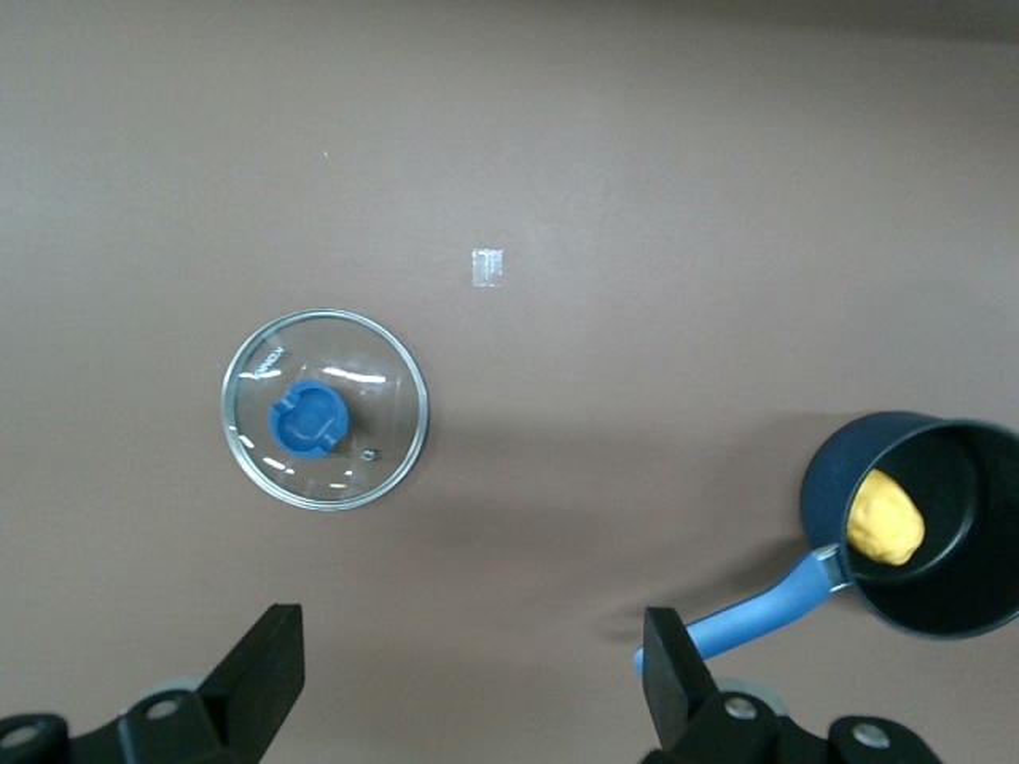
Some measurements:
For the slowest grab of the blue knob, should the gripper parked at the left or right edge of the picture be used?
right

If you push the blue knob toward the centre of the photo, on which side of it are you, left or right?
left

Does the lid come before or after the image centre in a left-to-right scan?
before

